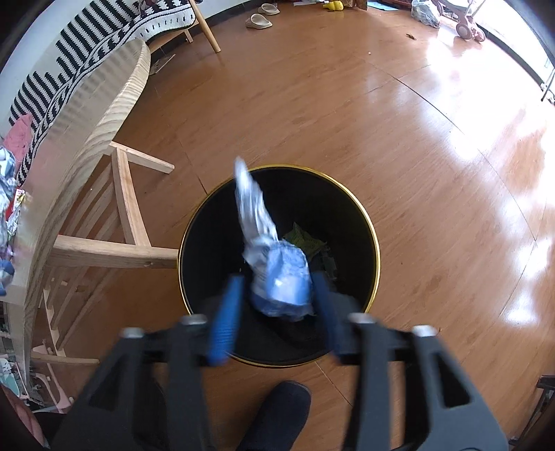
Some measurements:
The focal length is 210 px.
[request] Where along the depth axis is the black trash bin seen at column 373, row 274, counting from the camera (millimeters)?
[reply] Somewhere near 207 mm.
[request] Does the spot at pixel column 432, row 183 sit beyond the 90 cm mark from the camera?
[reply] No
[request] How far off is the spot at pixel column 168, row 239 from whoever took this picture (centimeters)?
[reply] The depth is 57.7 cm.
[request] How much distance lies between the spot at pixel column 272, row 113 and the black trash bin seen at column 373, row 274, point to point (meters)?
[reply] Estimated: 0.603 m.
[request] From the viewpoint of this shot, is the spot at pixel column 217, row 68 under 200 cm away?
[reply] Yes
